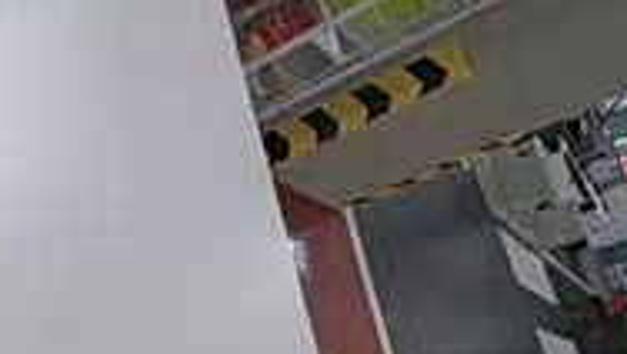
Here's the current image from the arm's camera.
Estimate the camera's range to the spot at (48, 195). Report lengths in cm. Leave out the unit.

36.8

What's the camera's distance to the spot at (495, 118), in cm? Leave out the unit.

277.1

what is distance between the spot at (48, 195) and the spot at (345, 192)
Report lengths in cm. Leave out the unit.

272.3

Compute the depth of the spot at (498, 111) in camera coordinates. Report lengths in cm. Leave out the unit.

271.8

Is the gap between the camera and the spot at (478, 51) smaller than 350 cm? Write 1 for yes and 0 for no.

1

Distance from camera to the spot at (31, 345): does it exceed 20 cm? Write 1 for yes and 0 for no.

1

